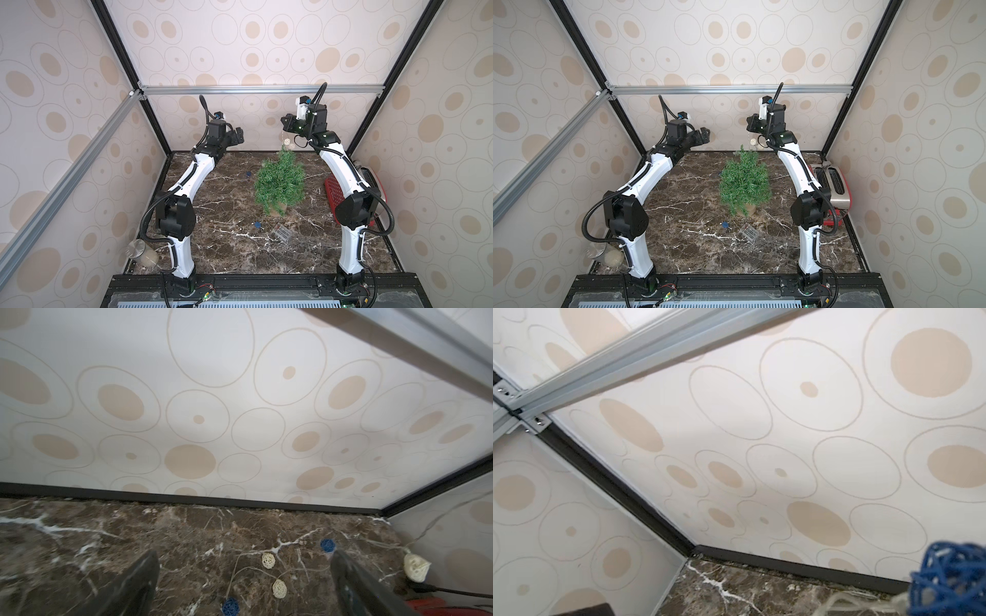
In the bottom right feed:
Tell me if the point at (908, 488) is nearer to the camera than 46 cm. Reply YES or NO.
YES

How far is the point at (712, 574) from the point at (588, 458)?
32.0 cm

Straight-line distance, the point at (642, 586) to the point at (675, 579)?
7.5 cm

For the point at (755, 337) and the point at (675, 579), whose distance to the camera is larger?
The point at (675, 579)

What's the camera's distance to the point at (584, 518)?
74.8 cm

